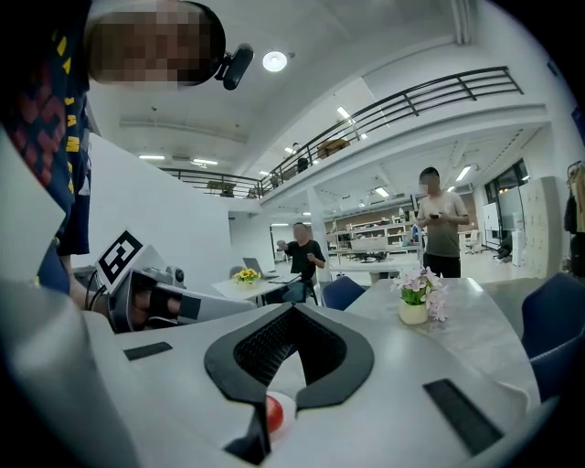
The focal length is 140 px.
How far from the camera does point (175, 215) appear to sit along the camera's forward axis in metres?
1.881

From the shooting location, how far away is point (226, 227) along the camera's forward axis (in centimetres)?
281.2

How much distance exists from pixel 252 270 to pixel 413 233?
2719mm

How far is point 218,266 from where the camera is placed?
2441 millimetres

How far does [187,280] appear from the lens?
188.4cm

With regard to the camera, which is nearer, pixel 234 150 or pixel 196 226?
pixel 196 226

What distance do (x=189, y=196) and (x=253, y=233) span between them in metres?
3.301

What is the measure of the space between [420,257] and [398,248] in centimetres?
43.0

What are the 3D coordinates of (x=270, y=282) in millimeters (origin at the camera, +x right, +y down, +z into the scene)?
(-222, 424, 1269)

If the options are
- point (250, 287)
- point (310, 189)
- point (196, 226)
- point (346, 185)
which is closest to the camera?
point (250, 287)

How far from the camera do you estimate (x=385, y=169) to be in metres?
2.890

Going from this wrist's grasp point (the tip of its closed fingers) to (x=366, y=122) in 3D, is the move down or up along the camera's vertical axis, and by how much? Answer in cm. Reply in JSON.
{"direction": "up", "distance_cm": 248.1}

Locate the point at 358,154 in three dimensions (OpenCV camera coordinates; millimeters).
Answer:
(1242, -1608, 2262)

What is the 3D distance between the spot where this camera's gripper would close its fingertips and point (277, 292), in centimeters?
158.3

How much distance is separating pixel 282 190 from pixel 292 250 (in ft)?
9.120

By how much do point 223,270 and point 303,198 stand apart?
3204mm

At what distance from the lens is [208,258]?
2.315 m

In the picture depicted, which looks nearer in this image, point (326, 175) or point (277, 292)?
point (277, 292)

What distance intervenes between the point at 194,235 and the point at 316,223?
2.534 metres

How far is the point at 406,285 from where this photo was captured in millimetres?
404

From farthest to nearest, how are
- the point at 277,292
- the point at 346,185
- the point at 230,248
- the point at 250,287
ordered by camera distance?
the point at 346,185, the point at 230,248, the point at 277,292, the point at 250,287

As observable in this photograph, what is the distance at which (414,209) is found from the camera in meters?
1.789

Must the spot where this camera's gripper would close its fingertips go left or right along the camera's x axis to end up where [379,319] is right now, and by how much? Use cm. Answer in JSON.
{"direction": "right", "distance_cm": 36.1}

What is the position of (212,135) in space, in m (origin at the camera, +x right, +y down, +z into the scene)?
(-2.864, -3.629, 3.825)

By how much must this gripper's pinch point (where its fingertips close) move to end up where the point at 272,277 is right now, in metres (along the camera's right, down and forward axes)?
(-0.213, 0.362, 1.322)

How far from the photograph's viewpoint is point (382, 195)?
381.3 centimetres

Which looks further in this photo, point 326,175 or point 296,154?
point 296,154
